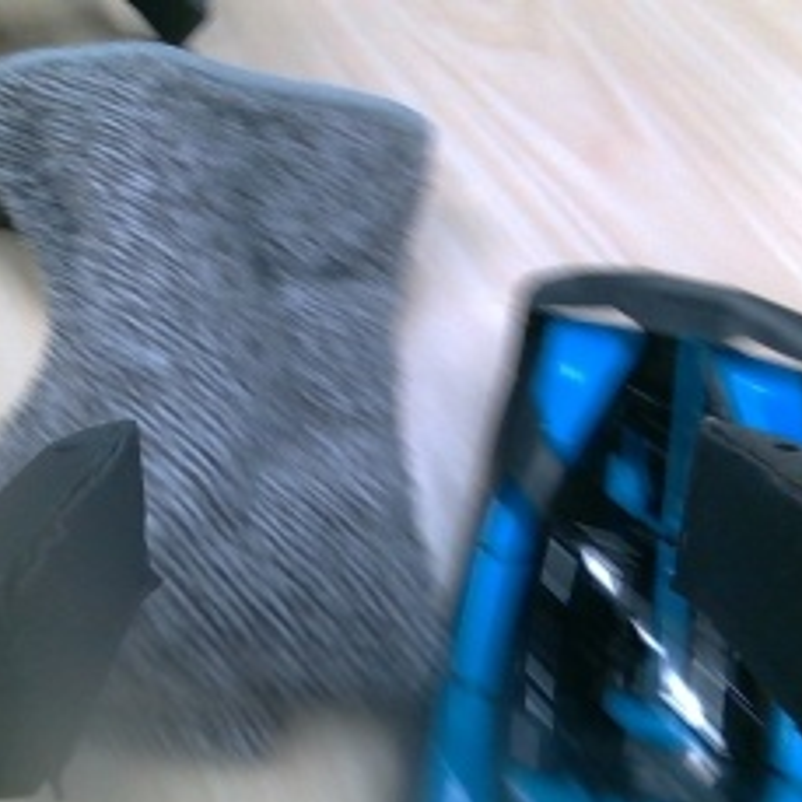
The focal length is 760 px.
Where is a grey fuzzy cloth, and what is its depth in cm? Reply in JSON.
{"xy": [208, 183], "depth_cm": 17.1}
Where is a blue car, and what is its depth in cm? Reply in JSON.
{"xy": [611, 733], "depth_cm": 11.7}
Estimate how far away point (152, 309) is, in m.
0.161
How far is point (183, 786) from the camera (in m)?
0.140
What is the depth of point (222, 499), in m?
0.146
